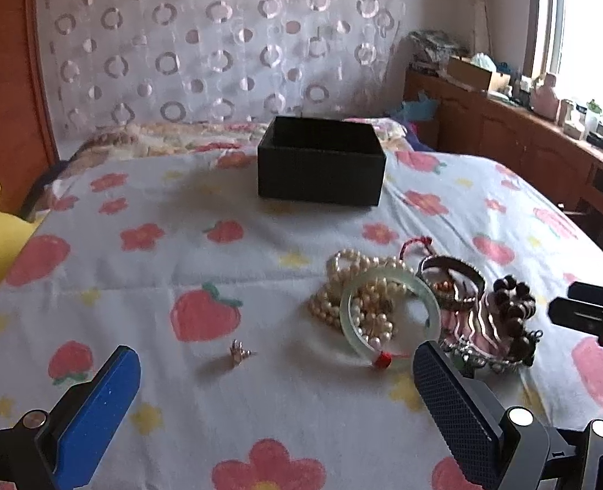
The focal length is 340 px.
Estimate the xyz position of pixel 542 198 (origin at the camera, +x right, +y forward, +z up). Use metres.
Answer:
(0.378, 0.427, 0.074)

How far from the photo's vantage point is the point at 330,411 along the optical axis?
0.17m

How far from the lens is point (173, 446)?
14.2cm

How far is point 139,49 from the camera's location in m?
1.61

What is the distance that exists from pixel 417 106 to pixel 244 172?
176.6cm

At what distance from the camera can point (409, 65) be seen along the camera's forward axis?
207.1cm

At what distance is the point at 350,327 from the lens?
0.20m

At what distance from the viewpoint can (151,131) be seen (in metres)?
1.23

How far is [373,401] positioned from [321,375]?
3.5cm

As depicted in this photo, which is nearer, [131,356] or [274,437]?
[131,356]

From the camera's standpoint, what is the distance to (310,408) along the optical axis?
169 mm

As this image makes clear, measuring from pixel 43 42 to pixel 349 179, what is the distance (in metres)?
2.25

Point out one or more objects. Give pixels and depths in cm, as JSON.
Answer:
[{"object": "sheer curtain", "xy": [223, 15], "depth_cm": 163.3}, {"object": "long wooden cabinet", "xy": [553, 152], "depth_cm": 113.0}]

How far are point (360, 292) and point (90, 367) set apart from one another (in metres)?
0.19

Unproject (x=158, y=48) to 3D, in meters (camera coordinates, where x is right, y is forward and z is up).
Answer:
(-0.831, 1.649, 1.188)

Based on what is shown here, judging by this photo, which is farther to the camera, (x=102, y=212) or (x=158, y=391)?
(x=102, y=212)

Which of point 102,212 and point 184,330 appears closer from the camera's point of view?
point 184,330

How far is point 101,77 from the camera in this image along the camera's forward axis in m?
1.63
